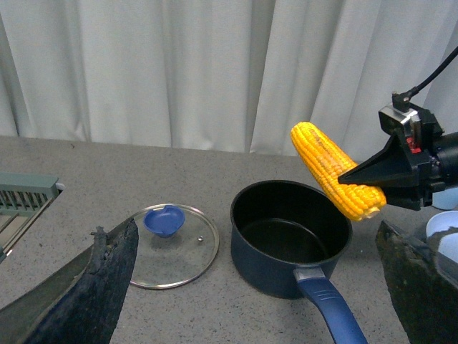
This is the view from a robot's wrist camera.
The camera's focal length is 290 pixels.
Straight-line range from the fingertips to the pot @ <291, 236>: 39.8 cm.
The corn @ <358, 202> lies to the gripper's right.
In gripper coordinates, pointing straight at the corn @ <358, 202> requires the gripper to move down.
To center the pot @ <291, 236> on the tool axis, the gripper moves 9.6 cm right and 25.9 cm down.
